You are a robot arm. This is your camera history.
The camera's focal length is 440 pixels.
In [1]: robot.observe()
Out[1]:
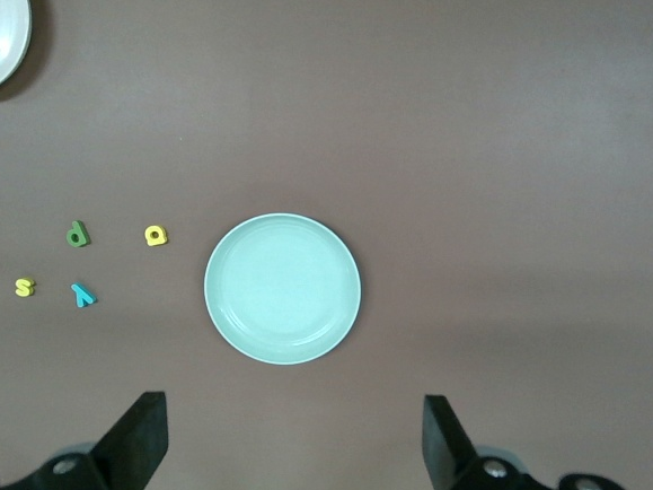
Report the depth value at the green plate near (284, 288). 57.2cm
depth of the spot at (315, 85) 53.1cm
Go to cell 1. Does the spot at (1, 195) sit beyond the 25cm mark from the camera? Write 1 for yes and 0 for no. 1
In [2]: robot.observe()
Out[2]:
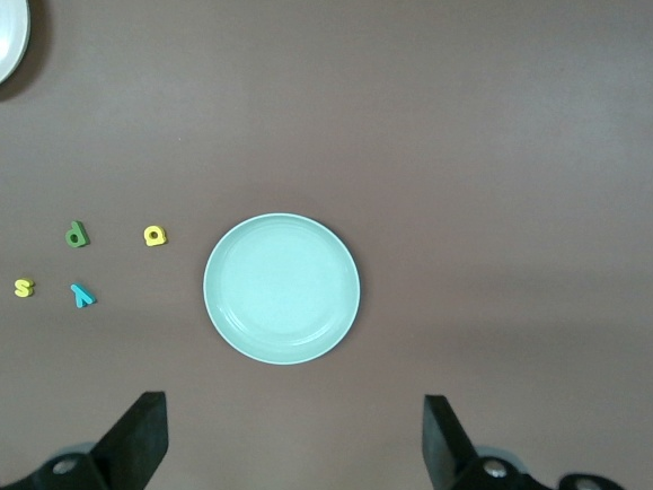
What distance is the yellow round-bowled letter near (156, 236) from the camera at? 57.3cm
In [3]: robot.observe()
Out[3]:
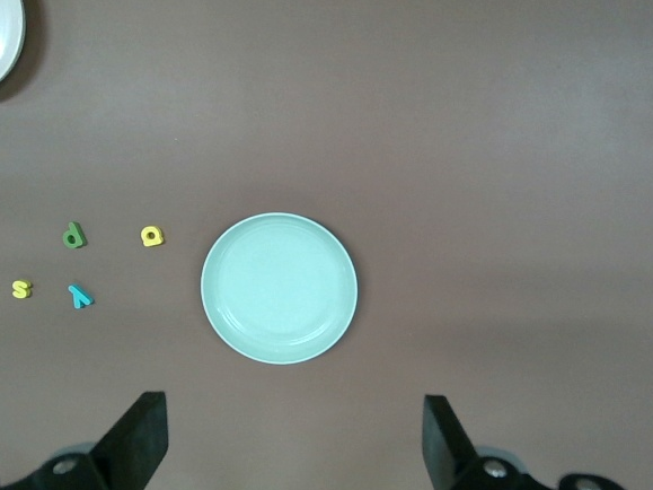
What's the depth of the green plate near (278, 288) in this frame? 57.2cm
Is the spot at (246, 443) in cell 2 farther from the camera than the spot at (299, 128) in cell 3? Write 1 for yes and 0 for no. 1
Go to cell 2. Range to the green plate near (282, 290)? 57.3cm
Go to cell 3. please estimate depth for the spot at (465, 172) 54.1cm
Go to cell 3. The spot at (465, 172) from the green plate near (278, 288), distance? 28.0cm
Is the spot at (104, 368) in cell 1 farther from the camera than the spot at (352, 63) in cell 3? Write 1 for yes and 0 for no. 1
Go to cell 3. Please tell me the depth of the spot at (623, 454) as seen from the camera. 59.9cm
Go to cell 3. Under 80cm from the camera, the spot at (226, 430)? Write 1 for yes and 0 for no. 1
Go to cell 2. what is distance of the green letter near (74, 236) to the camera 57.4cm
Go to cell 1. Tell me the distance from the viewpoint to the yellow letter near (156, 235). 57.2cm
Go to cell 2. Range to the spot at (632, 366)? 57.7cm
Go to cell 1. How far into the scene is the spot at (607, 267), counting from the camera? 55.6cm
